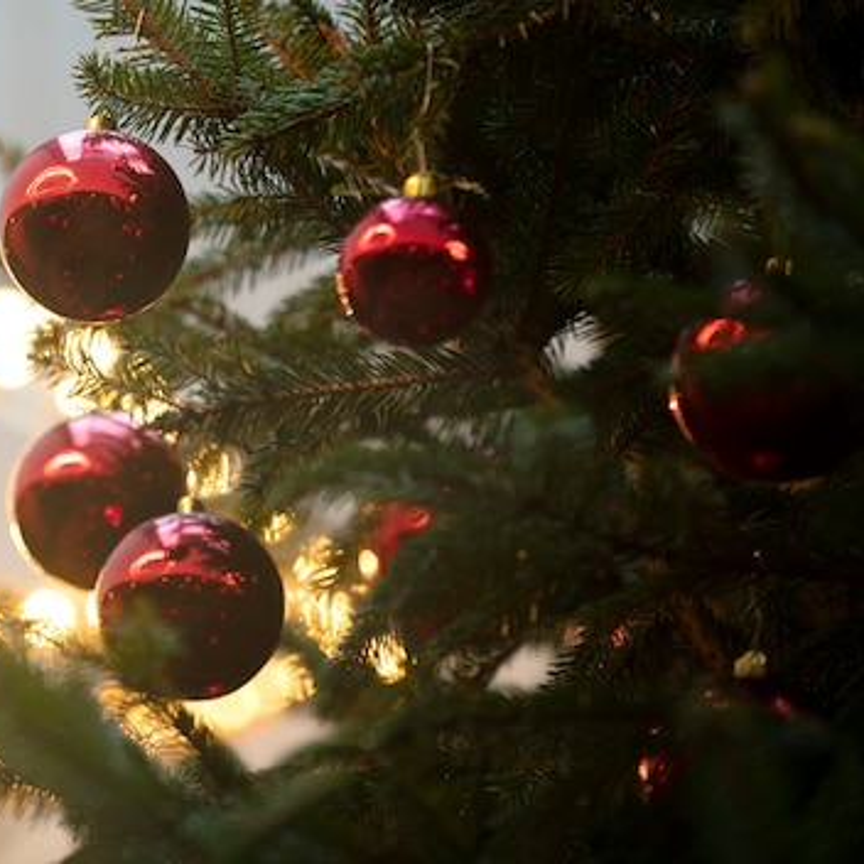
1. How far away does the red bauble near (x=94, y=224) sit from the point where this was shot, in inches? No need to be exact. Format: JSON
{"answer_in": 40}
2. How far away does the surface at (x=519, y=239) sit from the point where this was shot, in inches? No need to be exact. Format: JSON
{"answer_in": 41}
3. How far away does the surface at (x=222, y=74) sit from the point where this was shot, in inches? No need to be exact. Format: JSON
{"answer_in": 40}
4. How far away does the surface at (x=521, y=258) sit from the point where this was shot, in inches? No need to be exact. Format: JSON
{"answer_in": 41}
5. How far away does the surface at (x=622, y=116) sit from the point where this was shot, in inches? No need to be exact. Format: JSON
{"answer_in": 41}
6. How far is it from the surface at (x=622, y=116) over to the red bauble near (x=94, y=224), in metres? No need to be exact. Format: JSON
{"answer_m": 0.23}
